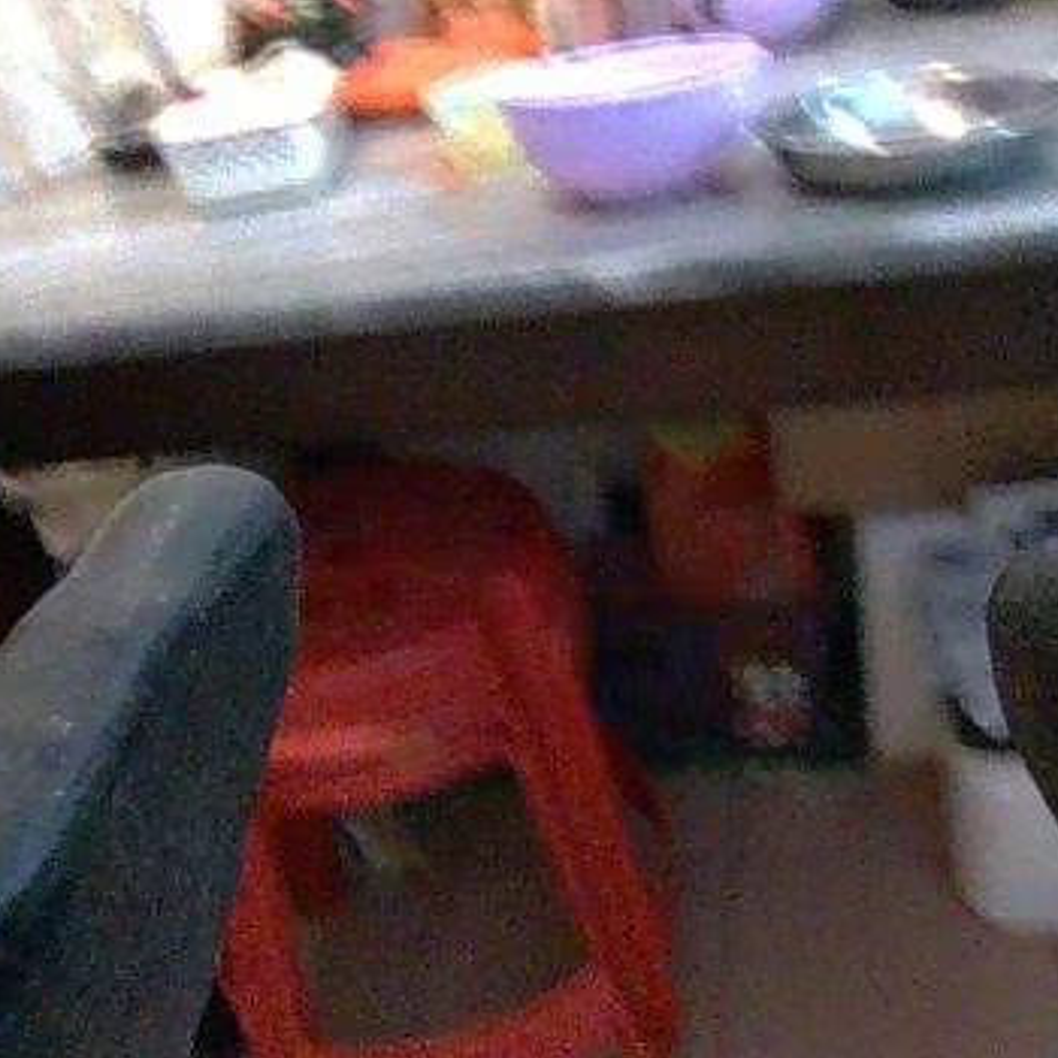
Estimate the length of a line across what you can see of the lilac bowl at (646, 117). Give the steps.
True span ≈ 11.5 cm
Endpoints: (518, 139), (747, 101)
Span in pixels = sqrt((747 - 518)^2 + (139 - 101)^2) = 232 px
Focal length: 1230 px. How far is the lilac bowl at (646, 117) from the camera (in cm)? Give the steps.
Distance from the camera = focal length * true span / span in pixels = 1230 * 11.5 / 232 = 61.0 cm
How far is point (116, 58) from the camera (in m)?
1.205
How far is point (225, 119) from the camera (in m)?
0.758
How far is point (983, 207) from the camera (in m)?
0.542
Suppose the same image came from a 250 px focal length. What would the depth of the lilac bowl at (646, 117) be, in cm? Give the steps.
Distance from the camera = focal length * true span / span in pixels = 250 * 11.5 / 232 = 12.4 cm
